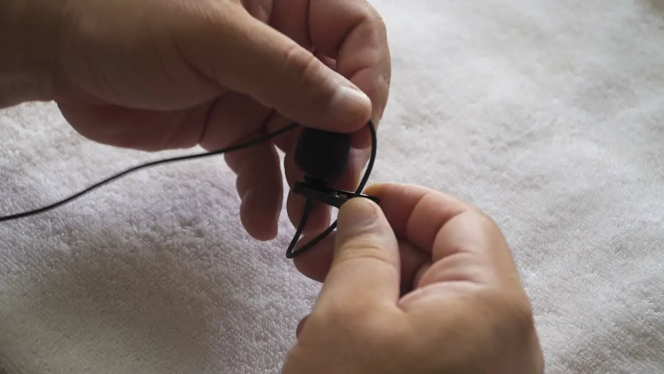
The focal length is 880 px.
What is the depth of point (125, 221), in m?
0.297
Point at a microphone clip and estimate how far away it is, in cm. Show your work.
Pixel: (327, 193)
Edges: (293, 187), (379, 202)
Size in the image = sqrt((379 - 293)^2 + (202 - 187)^2) = 87 px
Actual size ≈ 2.5 cm
Depth = focal length * actual size / size in the image = 880 * 2.5 / 87 = 25.3 cm
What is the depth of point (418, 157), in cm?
32.6
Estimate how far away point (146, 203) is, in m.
0.304
